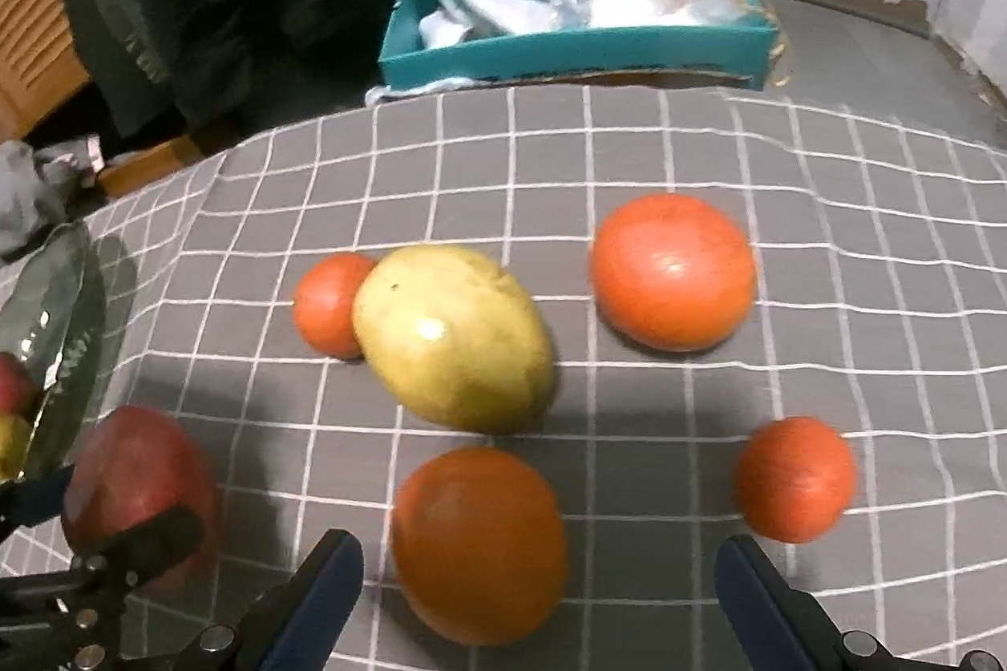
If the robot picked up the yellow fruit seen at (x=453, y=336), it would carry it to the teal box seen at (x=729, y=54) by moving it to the right in the frame.
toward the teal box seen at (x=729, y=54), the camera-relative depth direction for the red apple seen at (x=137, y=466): farther
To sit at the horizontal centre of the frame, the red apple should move right.
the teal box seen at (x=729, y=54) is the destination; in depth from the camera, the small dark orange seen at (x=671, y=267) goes farther
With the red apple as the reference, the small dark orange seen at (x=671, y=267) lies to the right in the picture.
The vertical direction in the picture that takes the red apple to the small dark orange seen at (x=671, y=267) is up.
